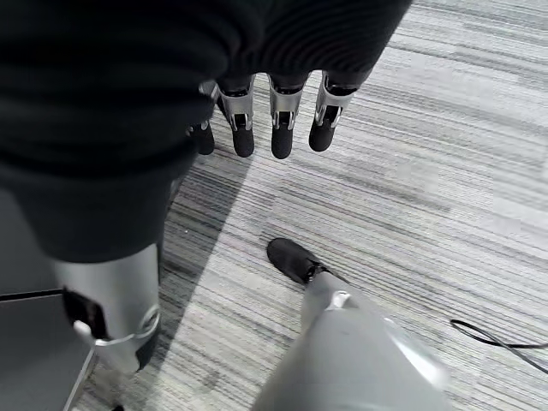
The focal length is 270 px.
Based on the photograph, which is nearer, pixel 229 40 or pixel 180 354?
pixel 229 40

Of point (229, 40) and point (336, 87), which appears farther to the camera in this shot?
point (336, 87)

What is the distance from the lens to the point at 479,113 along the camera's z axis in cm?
56.7

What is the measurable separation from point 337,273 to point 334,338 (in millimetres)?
385

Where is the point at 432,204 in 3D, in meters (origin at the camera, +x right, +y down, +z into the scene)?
(0.348, -0.030, 0.553)

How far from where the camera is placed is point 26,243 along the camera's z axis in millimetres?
223

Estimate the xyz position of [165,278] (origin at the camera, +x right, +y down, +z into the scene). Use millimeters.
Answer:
(-222, 140, 636)

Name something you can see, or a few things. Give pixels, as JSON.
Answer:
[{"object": "striped floor", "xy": [462, 128]}]

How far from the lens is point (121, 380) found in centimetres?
60.2

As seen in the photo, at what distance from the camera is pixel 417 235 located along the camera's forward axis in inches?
21.57

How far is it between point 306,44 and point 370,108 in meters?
0.620

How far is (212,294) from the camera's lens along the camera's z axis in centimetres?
60.3

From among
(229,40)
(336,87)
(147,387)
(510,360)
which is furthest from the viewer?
(147,387)

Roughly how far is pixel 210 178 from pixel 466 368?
0.641 metres

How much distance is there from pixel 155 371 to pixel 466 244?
689 mm

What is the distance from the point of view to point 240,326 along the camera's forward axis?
57.8cm

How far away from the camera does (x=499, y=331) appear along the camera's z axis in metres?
0.497

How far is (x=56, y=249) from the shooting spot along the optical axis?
64 mm
